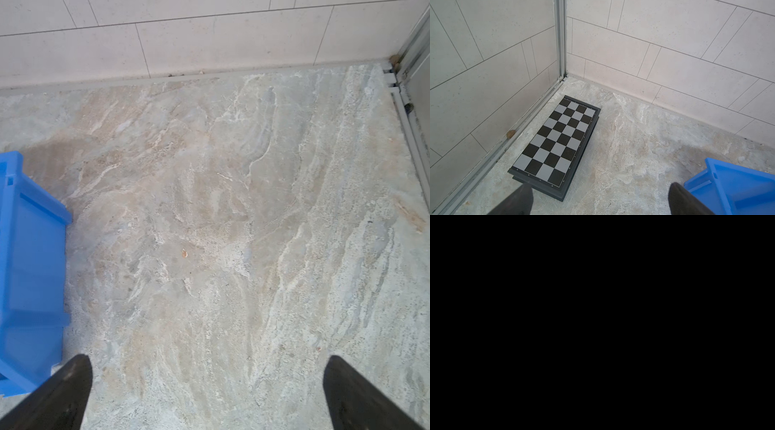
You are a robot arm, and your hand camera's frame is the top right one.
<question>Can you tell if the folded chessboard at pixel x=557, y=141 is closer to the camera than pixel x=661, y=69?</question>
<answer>Yes.</answer>
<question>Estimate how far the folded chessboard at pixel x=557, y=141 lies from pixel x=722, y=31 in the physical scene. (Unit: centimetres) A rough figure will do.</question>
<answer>Around 49 centimetres.</answer>
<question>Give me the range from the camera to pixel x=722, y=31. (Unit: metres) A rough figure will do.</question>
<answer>Looks like 0.36 metres.</answer>
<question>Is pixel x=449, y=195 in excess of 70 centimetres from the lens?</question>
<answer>No.</answer>
